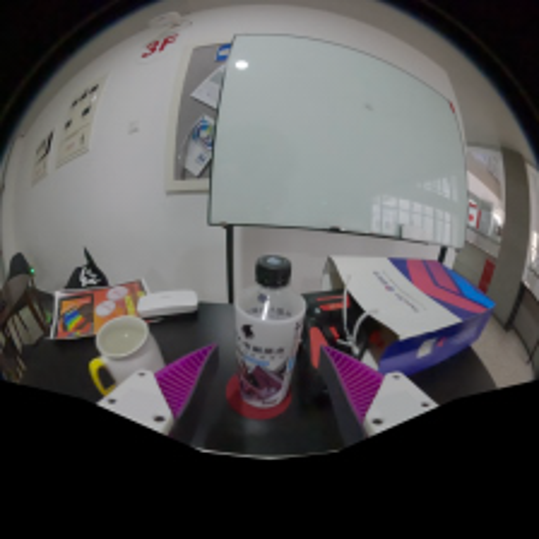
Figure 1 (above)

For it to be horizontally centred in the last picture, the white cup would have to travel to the right.
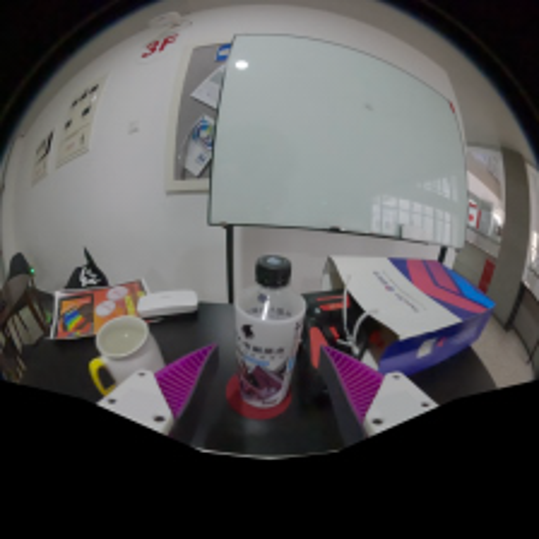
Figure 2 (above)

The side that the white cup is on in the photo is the left.
